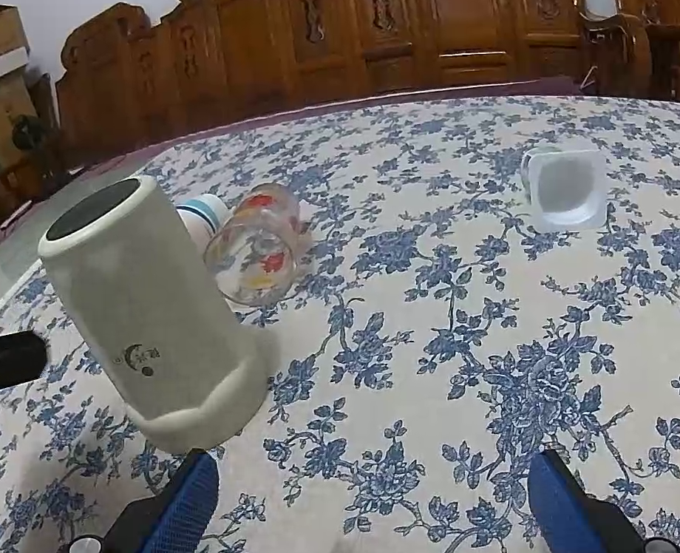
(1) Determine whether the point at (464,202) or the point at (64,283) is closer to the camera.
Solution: It's the point at (64,283).
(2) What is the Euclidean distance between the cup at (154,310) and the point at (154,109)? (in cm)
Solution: About 169.9 centimetres, straight-line.
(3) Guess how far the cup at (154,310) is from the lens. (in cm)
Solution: I'd say 19.7 centimetres.
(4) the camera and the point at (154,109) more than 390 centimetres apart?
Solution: no
